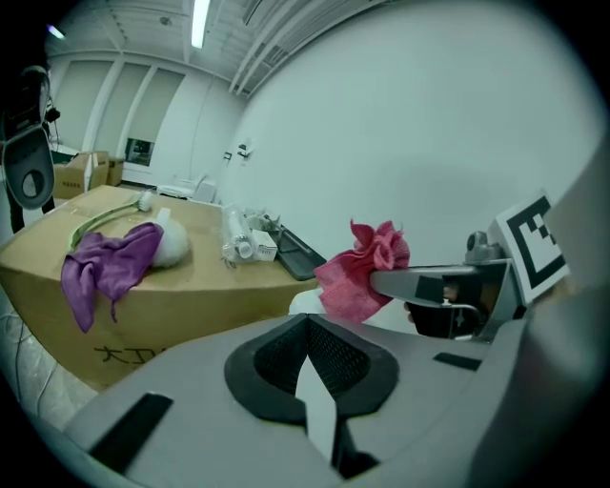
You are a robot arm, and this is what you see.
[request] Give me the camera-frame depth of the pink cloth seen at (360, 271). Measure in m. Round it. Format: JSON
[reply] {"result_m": 0.14}
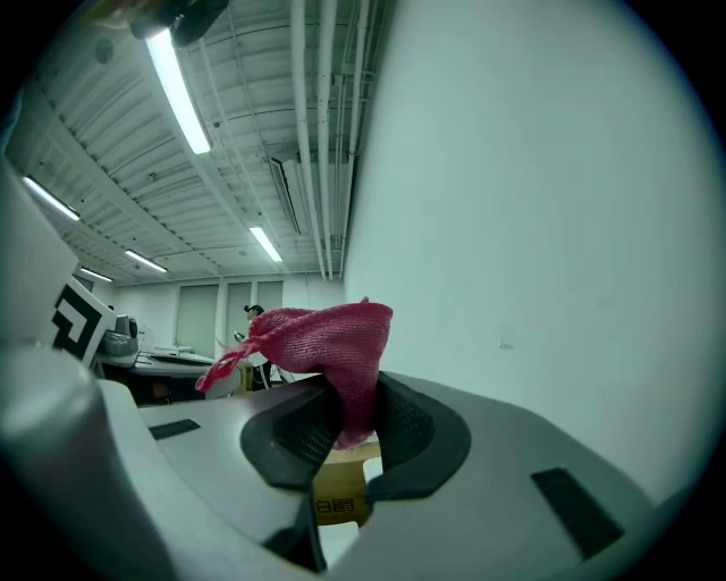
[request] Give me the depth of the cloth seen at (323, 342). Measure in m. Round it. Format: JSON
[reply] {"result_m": 0.09}
